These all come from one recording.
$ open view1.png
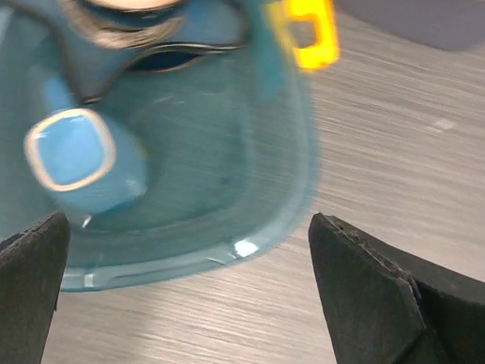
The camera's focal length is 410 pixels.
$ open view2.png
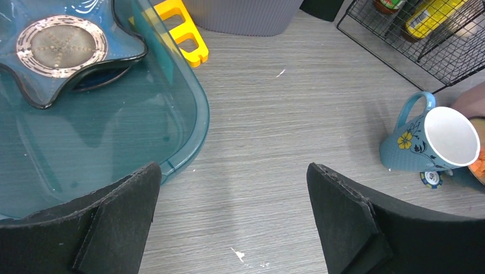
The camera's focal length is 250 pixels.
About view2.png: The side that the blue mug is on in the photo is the right.
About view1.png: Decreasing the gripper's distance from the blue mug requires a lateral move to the left.
